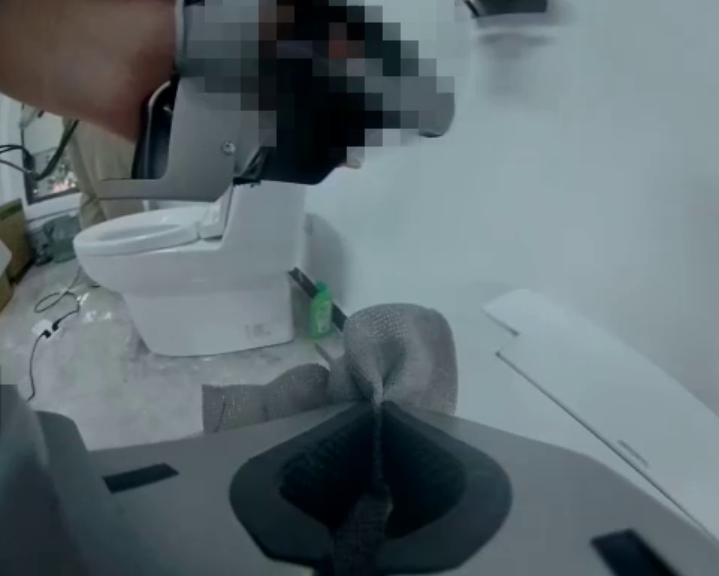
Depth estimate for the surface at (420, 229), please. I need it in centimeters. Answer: 54.9cm
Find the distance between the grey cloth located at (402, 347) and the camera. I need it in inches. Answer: 4.7in
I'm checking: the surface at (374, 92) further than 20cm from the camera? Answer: no
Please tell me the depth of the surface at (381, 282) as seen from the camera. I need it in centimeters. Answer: 70.1cm
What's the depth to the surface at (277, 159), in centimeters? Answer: 12.1cm
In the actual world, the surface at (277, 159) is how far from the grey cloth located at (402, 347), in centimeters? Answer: 13.1cm
